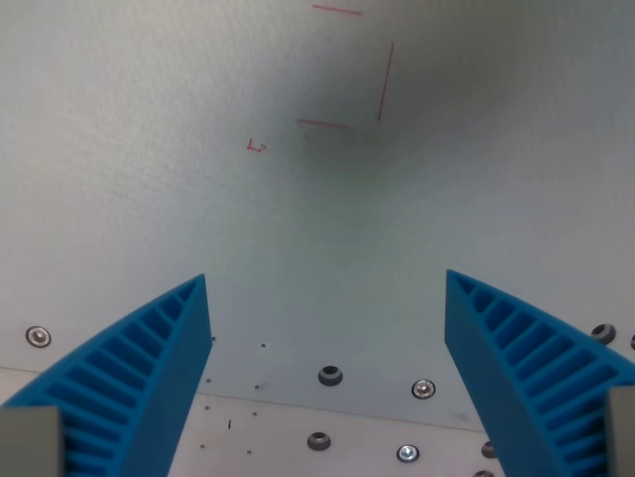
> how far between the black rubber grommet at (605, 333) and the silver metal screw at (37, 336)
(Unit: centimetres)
about 40.4 cm
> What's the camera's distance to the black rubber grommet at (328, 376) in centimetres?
about 44.5 cm
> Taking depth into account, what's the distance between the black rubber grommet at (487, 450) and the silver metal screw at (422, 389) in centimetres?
about 7.8 cm
